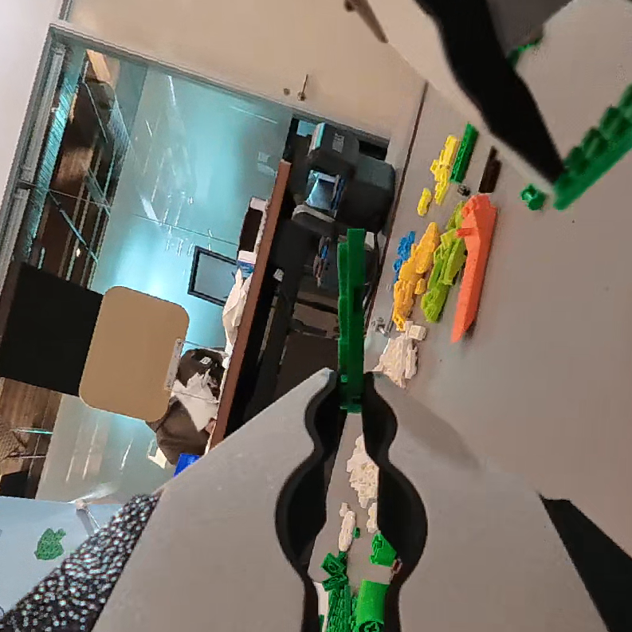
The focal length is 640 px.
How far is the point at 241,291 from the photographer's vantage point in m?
2.043

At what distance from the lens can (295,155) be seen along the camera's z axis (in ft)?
14.430

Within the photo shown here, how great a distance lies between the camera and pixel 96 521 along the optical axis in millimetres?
552

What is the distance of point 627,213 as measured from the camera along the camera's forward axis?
0.632 ft

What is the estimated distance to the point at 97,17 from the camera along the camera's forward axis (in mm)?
4397
